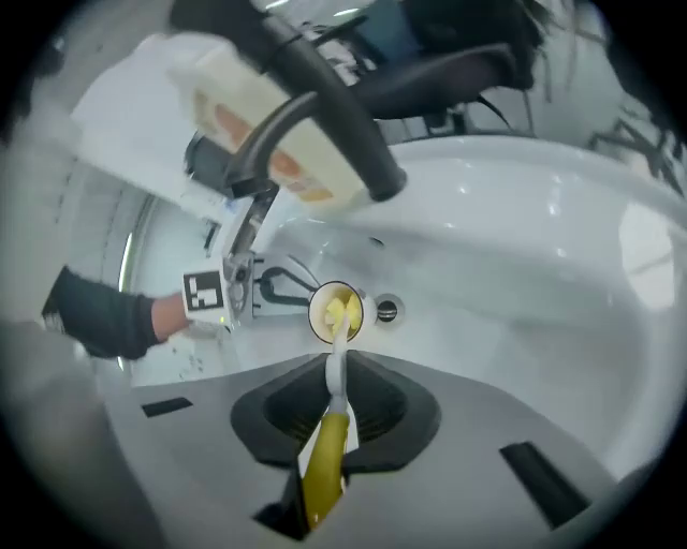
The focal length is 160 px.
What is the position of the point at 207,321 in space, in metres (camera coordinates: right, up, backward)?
(-0.176, -0.064, -0.172)

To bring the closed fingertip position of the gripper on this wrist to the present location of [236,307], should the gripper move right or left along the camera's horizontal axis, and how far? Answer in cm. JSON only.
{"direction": "left", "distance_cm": 14.4}

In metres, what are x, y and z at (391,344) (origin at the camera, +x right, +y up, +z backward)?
(0.079, -0.116, -0.240)

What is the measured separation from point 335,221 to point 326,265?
15.4 centimetres

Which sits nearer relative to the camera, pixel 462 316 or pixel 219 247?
pixel 462 316

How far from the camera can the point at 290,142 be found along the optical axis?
0.406ft

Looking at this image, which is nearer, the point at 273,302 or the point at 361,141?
the point at 361,141

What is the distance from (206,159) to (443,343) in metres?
1.656

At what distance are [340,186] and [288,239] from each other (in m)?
0.212

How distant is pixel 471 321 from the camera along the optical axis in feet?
0.588

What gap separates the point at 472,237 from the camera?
0.103m

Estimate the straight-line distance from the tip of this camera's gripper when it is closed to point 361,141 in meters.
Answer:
0.160

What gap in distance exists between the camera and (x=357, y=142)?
110 millimetres

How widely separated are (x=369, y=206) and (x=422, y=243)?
72mm

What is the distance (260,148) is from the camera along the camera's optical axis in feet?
0.243

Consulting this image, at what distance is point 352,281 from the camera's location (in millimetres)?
310

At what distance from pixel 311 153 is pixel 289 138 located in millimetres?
27

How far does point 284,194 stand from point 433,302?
15.62 inches

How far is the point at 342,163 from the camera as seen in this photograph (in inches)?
6.30

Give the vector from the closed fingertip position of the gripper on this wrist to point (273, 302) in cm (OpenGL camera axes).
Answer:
(-9.5, 0.7, -12.2)

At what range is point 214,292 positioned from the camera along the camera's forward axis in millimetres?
179

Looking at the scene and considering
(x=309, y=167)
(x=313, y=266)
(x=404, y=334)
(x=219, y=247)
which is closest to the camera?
(x=309, y=167)

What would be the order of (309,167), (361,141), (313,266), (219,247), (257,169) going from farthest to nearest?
1. (219,247)
2. (313,266)
3. (309,167)
4. (361,141)
5. (257,169)

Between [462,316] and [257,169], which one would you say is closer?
[257,169]

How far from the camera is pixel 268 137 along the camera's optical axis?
7.4 centimetres

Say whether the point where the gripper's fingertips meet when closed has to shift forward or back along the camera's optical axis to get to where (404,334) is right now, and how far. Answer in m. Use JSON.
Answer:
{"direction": "forward", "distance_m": 0.127}

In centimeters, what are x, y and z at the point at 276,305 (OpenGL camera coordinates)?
(-9.7, -4.9, -22.9)
